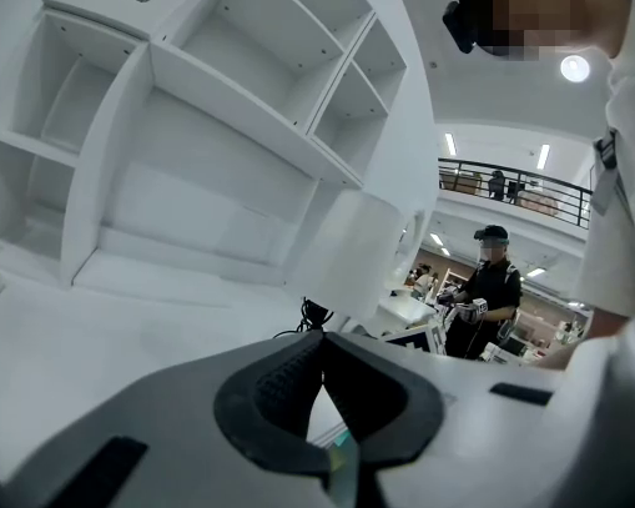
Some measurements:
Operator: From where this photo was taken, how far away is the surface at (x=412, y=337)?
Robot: 8.2 inches from the camera.
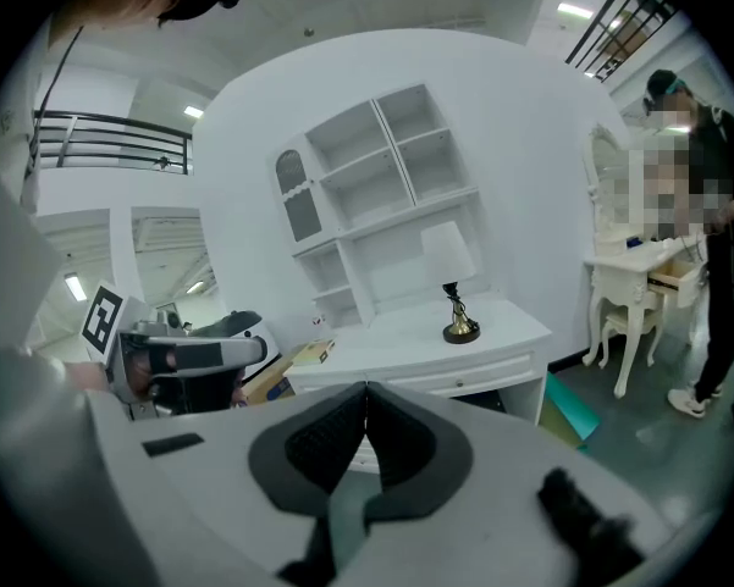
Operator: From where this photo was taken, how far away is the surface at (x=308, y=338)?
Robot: 55.5 inches from the camera.
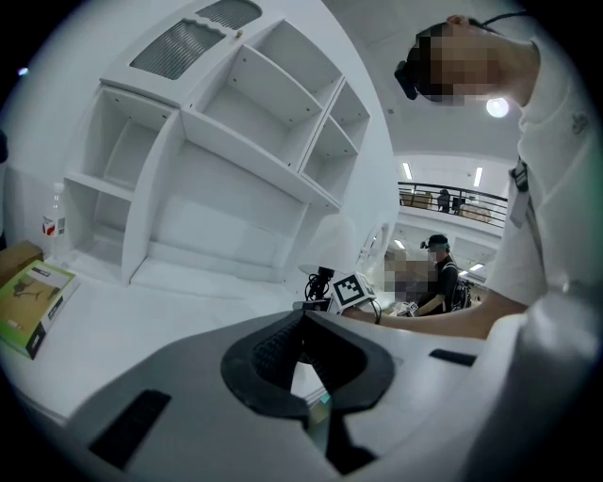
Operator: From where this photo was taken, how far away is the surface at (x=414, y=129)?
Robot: 121.7 inches from the camera.
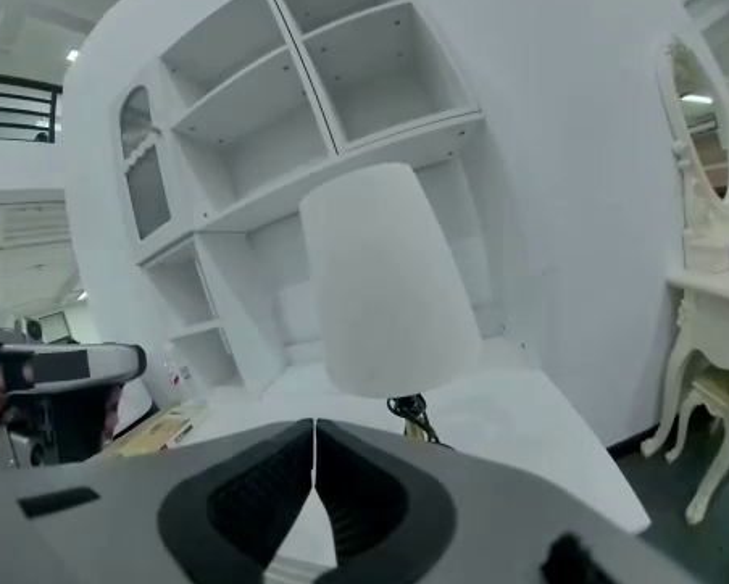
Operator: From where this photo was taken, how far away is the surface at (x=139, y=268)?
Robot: 23.3 inches from the camera.
